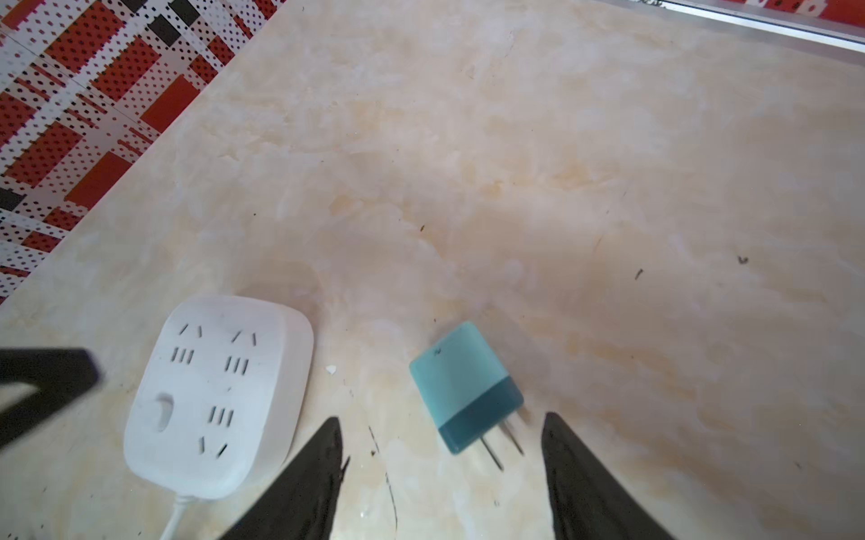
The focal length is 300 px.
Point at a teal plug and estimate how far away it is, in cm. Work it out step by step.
Pixel: (470, 392)
Edges: (428, 410), (499, 361)
Span in pixels = sqrt((499 - 428)**2 + (410 - 361)**2) = 86 px
True span ~ 4.0 cm
Distance = focal length * true span / span in pixels = 300 * 4.0 / 86 = 14.0 cm
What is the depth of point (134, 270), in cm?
26.3
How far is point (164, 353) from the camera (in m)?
0.186
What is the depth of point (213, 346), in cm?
17.9
